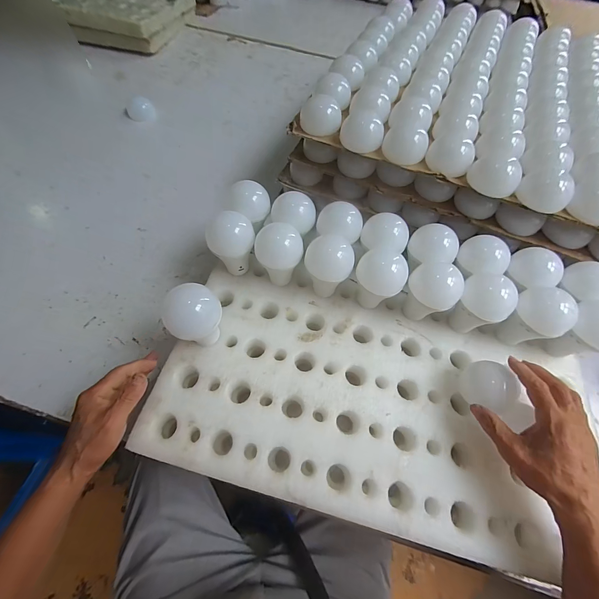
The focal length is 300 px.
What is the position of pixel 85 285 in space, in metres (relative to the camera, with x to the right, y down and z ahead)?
(-0.374, -0.025, 0.528)

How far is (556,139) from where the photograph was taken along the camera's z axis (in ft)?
1.536

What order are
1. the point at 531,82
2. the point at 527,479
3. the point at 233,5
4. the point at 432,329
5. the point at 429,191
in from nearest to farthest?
the point at 527,479 → the point at 432,329 → the point at 429,191 → the point at 531,82 → the point at 233,5

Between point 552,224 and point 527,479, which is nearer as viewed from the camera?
point 527,479

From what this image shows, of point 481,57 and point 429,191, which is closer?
point 429,191

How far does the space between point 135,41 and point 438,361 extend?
1267 millimetres

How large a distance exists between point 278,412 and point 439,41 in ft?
2.569

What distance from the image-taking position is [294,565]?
1.468ft

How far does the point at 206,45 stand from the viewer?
1040 millimetres

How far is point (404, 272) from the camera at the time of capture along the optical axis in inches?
15.44

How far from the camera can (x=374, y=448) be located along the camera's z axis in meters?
0.355

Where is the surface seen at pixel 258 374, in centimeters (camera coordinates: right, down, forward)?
(-5.3, 9.7, 39.2)

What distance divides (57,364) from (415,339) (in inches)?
20.99

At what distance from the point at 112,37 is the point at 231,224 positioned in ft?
3.383

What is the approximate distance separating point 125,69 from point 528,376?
4.231 feet

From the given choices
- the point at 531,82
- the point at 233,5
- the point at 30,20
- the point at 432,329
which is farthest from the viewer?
the point at 233,5

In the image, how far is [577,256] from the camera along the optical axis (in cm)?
45.0

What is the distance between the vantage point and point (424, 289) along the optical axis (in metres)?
0.390

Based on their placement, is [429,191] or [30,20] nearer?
[429,191]

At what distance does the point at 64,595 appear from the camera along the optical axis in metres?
0.878

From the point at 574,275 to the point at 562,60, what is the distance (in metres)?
0.486

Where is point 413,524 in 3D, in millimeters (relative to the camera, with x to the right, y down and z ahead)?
(122, 241, 323)

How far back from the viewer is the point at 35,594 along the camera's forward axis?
0.284 meters
